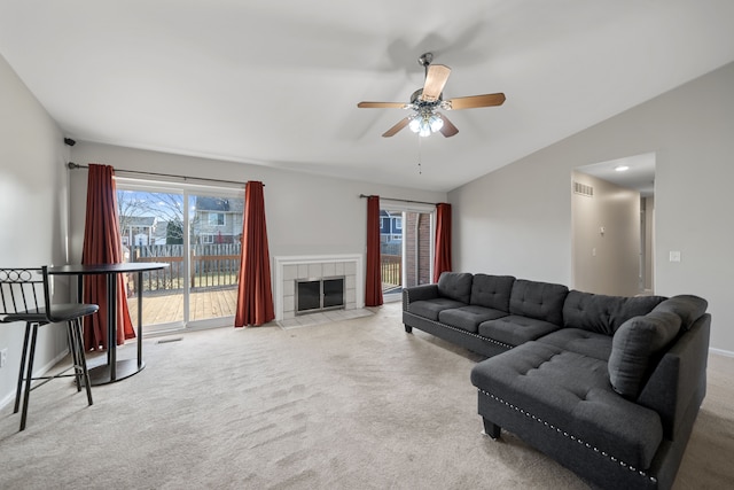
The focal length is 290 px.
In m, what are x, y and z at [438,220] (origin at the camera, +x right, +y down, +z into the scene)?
(1.52, -0.51, 6.12)

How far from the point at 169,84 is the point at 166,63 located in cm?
25

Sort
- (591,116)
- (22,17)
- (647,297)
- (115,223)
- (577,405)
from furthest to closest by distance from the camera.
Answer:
(591,116)
(115,223)
(647,297)
(22,17)
(577,405)

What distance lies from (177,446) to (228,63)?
109 inches

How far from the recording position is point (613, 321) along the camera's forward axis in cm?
249

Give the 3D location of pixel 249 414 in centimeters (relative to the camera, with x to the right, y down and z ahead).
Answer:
(-85, 123, 208)

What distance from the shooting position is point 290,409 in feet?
7.04

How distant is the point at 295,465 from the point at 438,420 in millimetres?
985

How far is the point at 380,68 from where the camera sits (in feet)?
8.39

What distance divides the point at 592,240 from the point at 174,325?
6494mm

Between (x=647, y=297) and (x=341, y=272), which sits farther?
(x=341, y=272)

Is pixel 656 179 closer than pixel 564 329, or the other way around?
pixel 564 329

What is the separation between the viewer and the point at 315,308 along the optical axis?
483cm

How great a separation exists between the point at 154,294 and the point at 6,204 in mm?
2034

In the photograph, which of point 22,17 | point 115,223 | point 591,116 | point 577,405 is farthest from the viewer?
point 591,116

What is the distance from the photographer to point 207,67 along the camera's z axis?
2.35m

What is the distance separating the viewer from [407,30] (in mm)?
2193

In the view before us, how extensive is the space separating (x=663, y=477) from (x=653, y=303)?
1.65m

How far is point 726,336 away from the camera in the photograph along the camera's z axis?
10.5 feet

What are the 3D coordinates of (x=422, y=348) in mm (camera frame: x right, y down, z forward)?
(643, 1193, 3328)

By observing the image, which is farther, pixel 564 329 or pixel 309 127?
pixel 309 127

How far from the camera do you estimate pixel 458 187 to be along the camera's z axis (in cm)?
613

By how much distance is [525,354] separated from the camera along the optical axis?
2057 millimetres
